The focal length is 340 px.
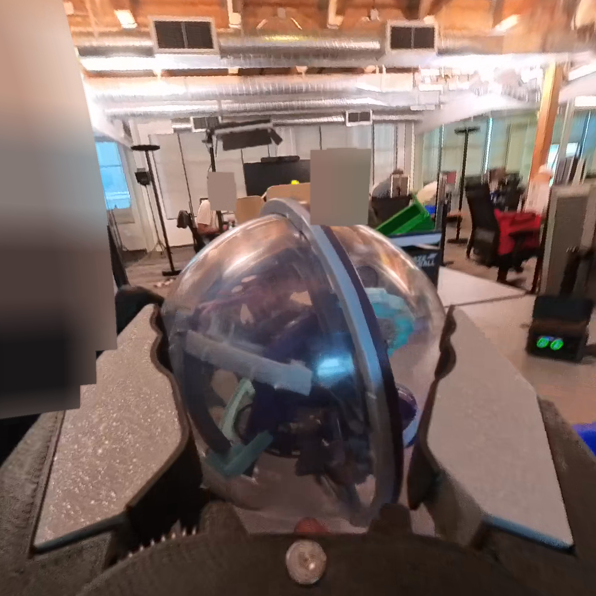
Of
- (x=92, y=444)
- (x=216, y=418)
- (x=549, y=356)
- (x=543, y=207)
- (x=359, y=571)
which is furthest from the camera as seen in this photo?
(x=543, y=207)

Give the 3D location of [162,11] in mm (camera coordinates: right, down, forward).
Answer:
(-1667, -3492, 4586)

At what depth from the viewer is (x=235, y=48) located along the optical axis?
13.875 ft

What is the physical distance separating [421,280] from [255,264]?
0.07 meters

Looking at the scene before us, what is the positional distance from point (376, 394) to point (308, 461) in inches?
1.46

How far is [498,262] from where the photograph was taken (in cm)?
276.2

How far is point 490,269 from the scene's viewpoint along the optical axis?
149.31 inches

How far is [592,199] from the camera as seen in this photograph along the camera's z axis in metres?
0.78

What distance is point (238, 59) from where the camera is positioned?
14.391ft

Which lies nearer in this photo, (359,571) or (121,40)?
(359,571)

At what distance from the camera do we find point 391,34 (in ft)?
14.32

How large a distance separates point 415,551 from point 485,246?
10.655 feet

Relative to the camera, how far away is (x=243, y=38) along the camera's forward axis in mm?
4211

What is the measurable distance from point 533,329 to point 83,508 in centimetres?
63.4

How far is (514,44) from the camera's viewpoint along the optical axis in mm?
4875

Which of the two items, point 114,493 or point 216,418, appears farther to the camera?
point 216,418

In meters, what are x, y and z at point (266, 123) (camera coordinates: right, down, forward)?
(-0.141, -0.797, 1.661)

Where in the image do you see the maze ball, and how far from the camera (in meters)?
(294, 363), 0.111 meters
